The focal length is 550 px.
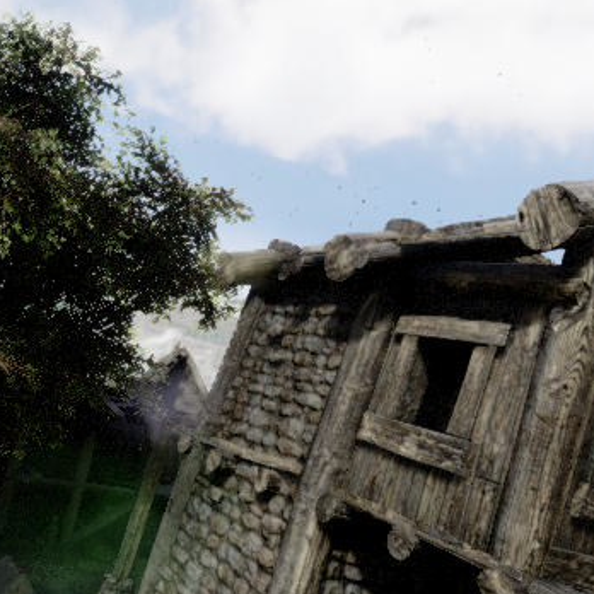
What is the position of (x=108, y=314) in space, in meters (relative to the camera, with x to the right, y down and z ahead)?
(-5.06, 0.50, 13.86)

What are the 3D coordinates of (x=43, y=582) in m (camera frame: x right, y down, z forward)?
(-6.79, 7.68, 13.36)

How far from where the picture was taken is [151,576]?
25.3 feet

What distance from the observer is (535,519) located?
4.85m

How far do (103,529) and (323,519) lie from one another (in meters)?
17.6

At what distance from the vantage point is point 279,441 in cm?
720

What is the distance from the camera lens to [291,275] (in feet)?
26.3

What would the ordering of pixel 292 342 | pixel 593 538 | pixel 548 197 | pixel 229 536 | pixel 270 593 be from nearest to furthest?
pixel 548 197, pixel 593 538, pixel 270 593, pixel 229 536, pixel 292 342

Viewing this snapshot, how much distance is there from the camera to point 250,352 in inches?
336

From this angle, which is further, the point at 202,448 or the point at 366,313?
the point at 202,448

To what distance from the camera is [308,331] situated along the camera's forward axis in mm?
7775

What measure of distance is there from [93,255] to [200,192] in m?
2.83

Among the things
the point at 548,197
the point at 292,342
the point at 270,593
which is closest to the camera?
the point at 548,197

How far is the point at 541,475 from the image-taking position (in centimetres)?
493

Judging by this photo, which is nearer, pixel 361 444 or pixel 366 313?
pixel 361 444

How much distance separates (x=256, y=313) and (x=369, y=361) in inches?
104

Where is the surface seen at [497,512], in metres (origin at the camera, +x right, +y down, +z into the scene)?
(1.70, 1.91, 5.05)

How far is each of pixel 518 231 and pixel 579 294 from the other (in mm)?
798

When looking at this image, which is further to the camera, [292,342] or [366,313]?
[292,342]

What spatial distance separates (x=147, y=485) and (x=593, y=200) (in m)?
10.1

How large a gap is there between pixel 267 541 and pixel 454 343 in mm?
3226

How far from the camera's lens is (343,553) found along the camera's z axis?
647 cm

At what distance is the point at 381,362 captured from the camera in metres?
6.69
